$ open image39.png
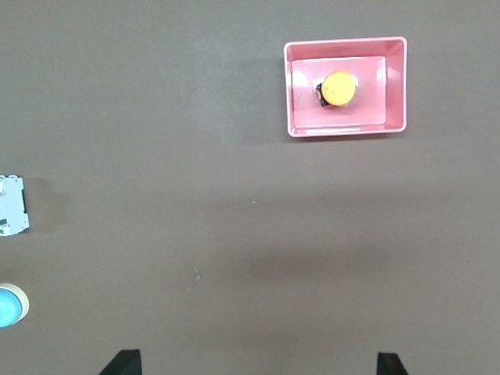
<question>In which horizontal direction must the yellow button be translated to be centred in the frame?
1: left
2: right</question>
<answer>1</answer>
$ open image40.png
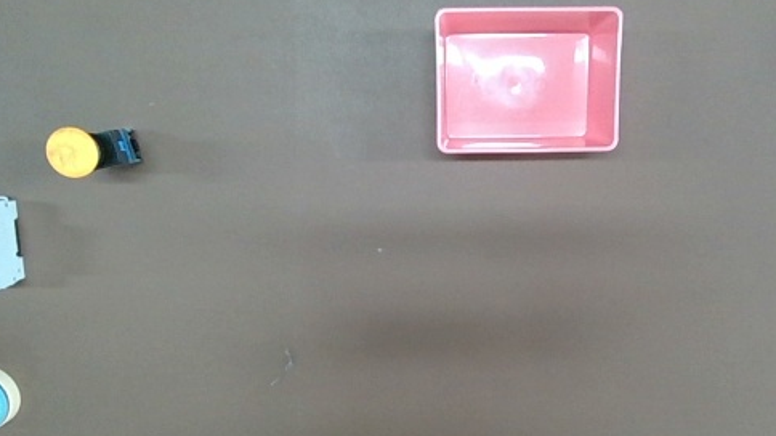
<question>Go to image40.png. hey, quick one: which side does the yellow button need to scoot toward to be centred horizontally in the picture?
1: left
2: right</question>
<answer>2</answer>
